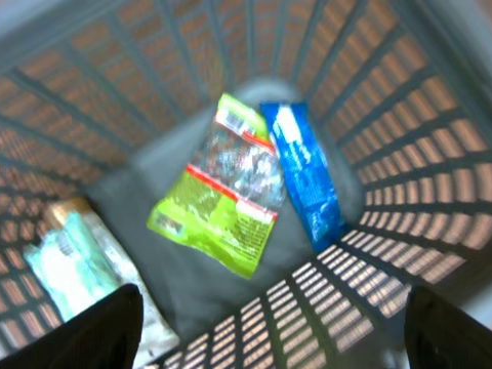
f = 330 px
Were the wrist camera rolled upside down about its lens axis, would the blue packet at (308, 182) show up to the right or left of the green packet at (214, 215)?
[A] left
[B] right
A
Which way would you flick the blue packet at (308, 182), right or left from the camera's view, to widen its gap to the green packet at (214, 215)?
[A] left
[B] right
B
